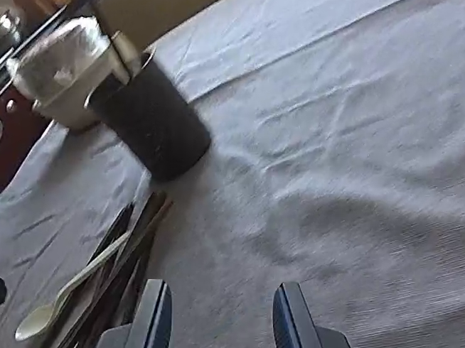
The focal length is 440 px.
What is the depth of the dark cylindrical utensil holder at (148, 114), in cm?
39.9
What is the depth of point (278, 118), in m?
0.378
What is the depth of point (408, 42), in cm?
34.3
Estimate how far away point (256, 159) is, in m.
0.351
